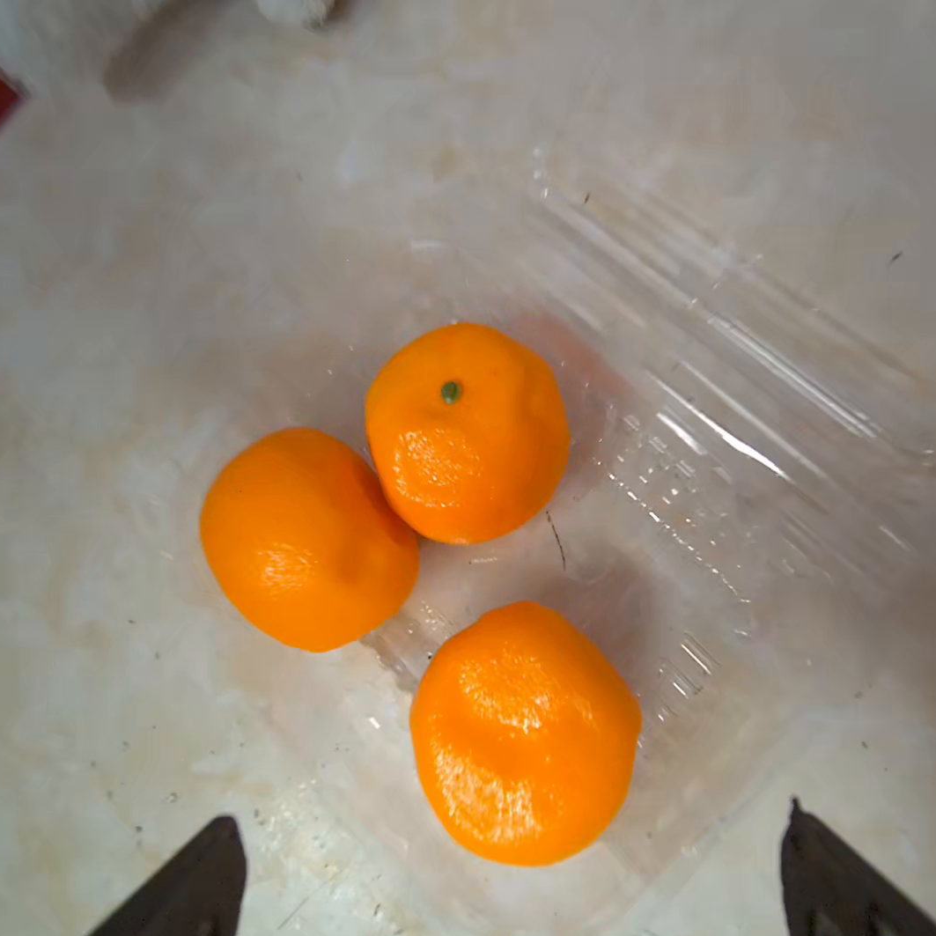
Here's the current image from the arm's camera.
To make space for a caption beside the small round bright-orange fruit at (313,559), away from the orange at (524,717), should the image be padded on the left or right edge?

left

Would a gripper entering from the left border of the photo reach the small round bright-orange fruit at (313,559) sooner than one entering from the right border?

yes

